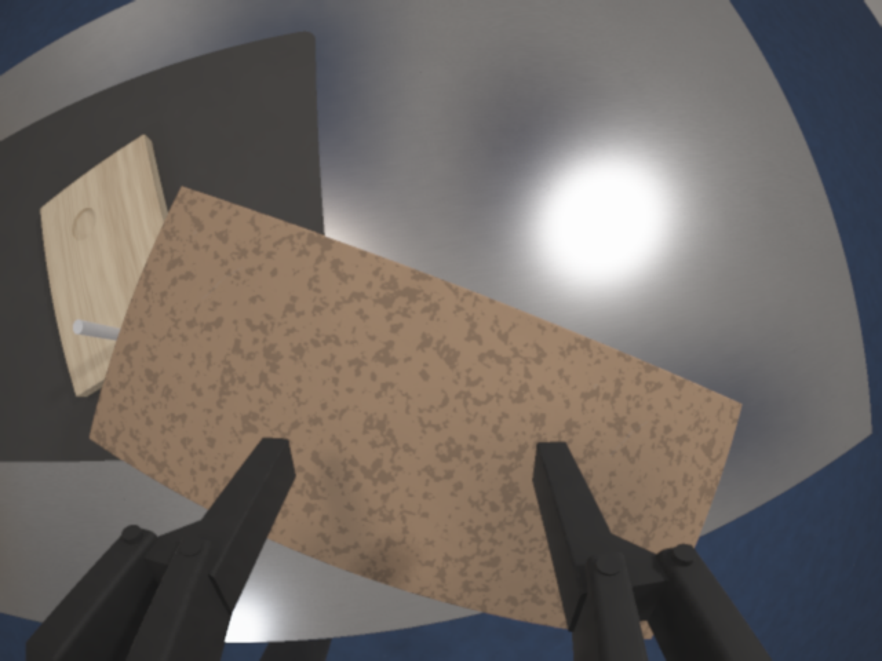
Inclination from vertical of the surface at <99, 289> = 90°
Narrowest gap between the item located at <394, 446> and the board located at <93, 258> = 4.8cm
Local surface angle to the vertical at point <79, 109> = 89°
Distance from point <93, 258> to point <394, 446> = 32.3cm
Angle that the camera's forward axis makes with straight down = 8°
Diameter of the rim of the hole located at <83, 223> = 3.0cm
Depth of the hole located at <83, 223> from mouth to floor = 0.5cm
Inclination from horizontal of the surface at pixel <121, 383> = 0°
